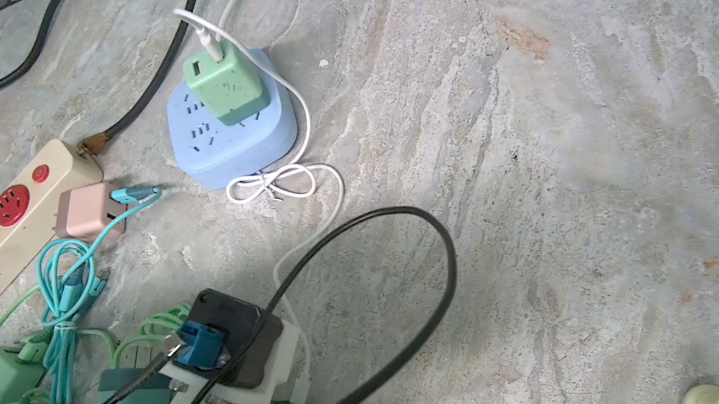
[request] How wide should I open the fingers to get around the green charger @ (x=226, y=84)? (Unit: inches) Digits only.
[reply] 1.9
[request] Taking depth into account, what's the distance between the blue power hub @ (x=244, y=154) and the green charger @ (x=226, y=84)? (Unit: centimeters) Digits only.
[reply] 5.1
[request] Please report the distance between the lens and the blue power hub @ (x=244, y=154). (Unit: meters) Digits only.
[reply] 0.329
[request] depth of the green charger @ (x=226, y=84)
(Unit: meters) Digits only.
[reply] 0.299
